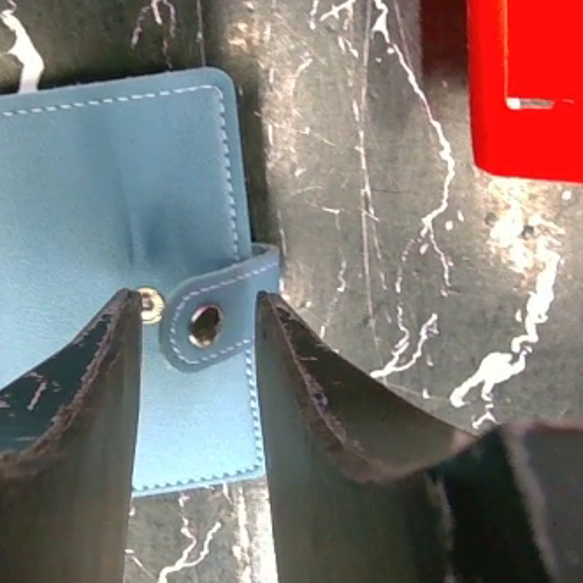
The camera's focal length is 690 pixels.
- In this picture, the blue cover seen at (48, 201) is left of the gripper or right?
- Left.
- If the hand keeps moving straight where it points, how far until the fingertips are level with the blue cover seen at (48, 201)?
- 0.9 inches.
